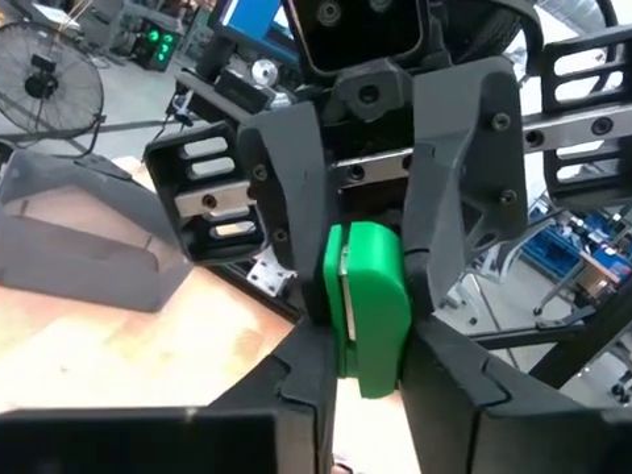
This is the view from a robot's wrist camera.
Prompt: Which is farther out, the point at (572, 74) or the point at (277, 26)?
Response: point at (277, 26)

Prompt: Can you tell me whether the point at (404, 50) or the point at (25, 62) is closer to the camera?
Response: point at (404, 50)

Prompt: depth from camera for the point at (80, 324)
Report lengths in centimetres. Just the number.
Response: 41.7

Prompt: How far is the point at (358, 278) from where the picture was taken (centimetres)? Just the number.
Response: 8.4

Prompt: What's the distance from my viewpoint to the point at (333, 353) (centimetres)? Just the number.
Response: 7.8

